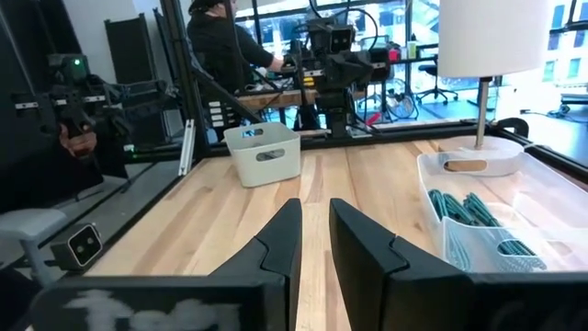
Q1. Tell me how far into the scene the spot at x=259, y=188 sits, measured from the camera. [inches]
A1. 23.0 inches

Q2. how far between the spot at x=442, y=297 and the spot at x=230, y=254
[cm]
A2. 38.4 centimetres

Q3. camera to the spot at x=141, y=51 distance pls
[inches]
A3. 133.2 inches

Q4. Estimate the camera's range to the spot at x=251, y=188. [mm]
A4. 584 millimetres

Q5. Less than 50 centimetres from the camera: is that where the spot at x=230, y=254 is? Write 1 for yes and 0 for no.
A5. 1

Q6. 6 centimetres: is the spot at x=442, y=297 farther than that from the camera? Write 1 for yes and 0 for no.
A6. 0

